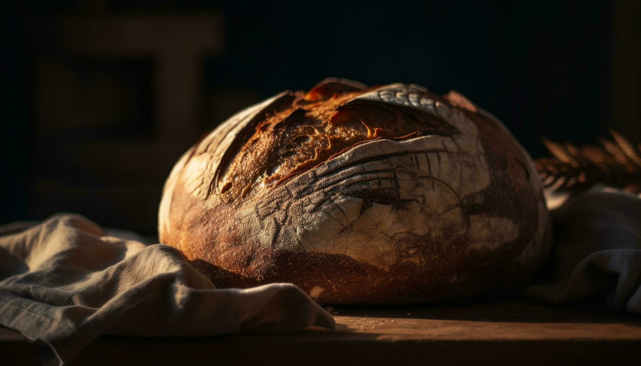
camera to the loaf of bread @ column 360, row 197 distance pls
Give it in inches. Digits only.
22.1
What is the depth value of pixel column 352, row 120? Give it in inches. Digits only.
23.5
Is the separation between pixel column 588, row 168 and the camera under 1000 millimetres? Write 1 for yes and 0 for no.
1
